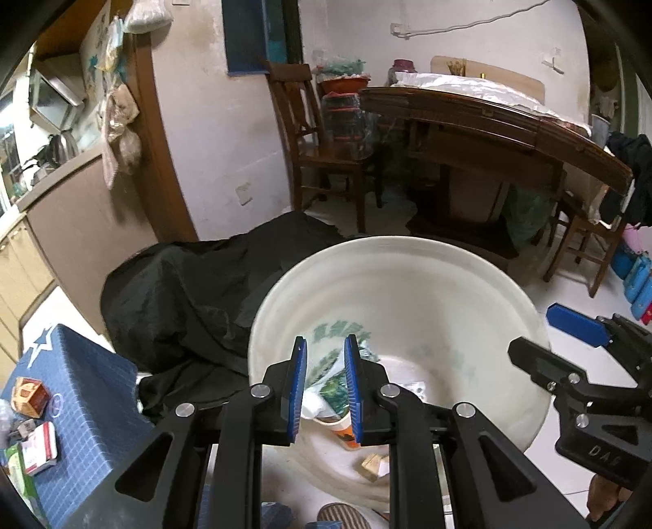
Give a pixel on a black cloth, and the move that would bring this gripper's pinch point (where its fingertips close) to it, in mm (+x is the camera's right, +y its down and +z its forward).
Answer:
(188, 293), offset (-409, 17, 537)

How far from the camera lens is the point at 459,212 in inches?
36.43

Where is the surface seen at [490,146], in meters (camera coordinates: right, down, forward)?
(0.438, -0.347, 0.494)

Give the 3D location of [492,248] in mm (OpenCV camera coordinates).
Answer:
(677, -113, 849)

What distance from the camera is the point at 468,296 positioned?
0.246 m

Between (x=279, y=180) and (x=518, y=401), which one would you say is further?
(x=279, y=180)

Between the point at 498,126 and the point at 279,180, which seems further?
the point at 279,180

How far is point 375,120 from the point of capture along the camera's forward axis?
4.148 ft

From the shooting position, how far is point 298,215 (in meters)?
1.147

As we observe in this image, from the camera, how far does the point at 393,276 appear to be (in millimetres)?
278

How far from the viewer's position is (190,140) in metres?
0.716

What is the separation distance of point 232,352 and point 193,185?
61.9 cm

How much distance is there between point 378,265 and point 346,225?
1.124 m

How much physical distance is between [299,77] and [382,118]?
20.97 inches

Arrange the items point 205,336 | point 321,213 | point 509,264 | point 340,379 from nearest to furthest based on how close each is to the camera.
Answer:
1. point 340,379
2. point 205,336
3. point 509,264
4. point 321,213

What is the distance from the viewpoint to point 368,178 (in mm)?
1470

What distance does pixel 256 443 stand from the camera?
60 mm

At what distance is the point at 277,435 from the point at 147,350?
787mm

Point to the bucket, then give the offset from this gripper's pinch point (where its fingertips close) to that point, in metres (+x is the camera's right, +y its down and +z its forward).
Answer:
(407,260), offset (0.090, -0.052, 0.131)
